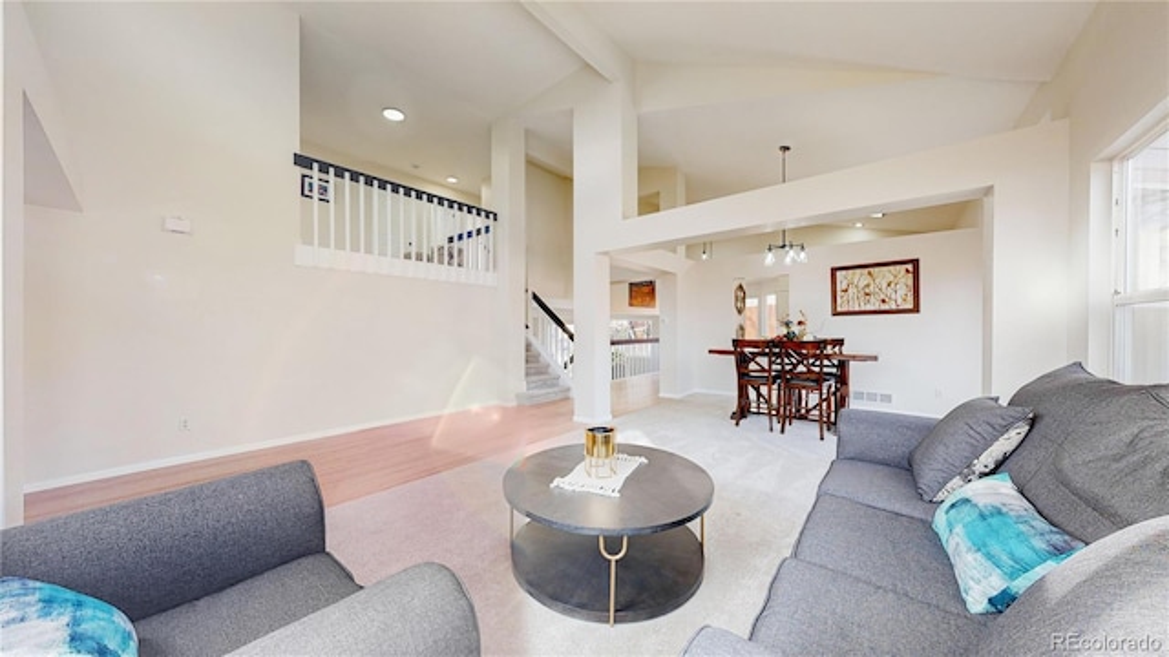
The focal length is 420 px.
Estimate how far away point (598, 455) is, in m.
1.840
